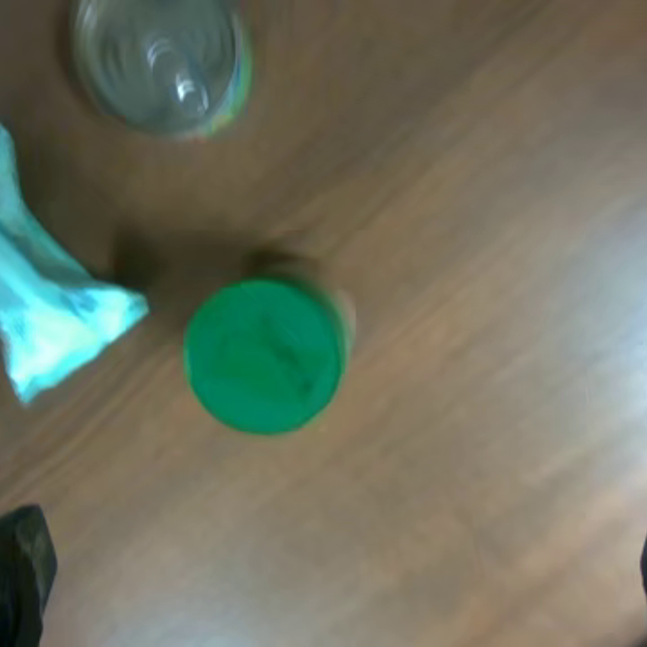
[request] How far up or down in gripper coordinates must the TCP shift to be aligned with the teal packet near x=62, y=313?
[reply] 4.5 centimeters down.
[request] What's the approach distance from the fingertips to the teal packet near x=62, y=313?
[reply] 19.1 centimeters.
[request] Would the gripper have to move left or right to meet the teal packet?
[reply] Left.
